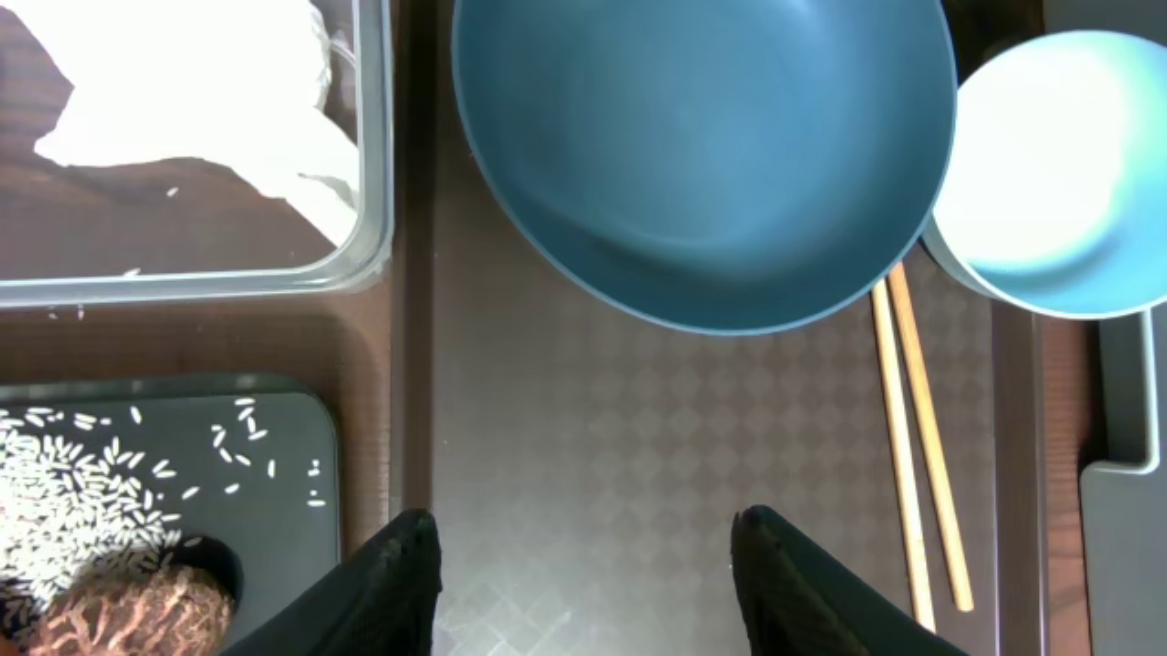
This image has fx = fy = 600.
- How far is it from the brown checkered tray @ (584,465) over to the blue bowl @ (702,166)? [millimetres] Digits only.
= 144
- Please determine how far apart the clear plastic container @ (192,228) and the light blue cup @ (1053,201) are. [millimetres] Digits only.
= 387
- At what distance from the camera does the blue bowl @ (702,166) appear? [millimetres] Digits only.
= 269
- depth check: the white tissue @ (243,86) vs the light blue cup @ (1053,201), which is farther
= light blue cup
